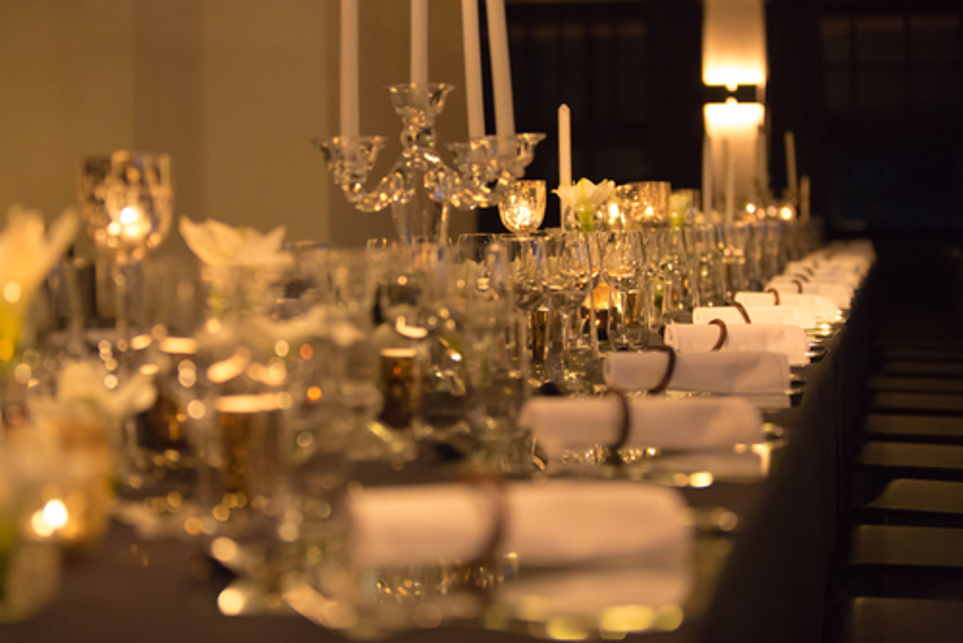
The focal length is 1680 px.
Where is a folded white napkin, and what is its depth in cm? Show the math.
Position in the image: (525, 524)
Opposite edges: (352, 524), (684, 520)
Size in the image = sqrt((684 - 352)**2 + (524 - 520)**2) = 332 px
True size ~ 25.1 cm
Distance = focal length * true size / size in the image = 1680 * 25.1 / 332 = 127.0 cm
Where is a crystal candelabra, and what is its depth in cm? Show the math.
Position in the image: (425, 167)
Opposite edges: (329, 168), (529, 163)
Size in the image = sqrt((529 - 329)**2 + (168 - 163)**2) = 200 px
True size ~ 25.3 cm
Distance = focal length * true size / size in the image = 1680 * 25.3 / 200 = 212.5 cm
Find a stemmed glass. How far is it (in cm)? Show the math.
Position in the image: (359, 354)
Opposite edges: (346, 251), (373, 458)
Size in the image = sqrt((373 - 346)**2 + (458 - 251)**2) = 209 px
True size ~ 19.1 cm
Distance = focal length * true size / size in the image = 1680 * 19.1 / 209 = 153.5 cm
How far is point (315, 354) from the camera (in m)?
1.468
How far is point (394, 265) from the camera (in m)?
1.668
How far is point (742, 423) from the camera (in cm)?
160.7
